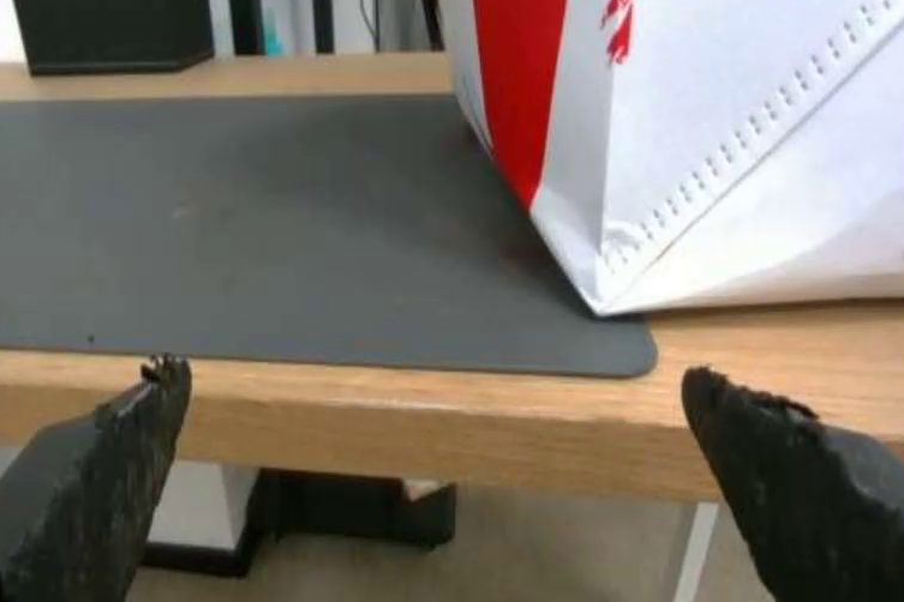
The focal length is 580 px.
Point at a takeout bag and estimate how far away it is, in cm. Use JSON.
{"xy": [717, 127], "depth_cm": 19.5}
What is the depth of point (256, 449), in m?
0.210
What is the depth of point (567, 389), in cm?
19.3
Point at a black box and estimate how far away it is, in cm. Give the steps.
Pixel: (100, 13)
Endpoints: (18, 21), (209, 10)
Size in the image = sqrt((209 - 18)**2 + (21 - 10)**2) = 191 px
Actual size ~ 23.2 cm
Depth = focal length * actual size / size in the image = 580 * 23.2 / 191 = 70.5 cm
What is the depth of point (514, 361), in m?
0.204
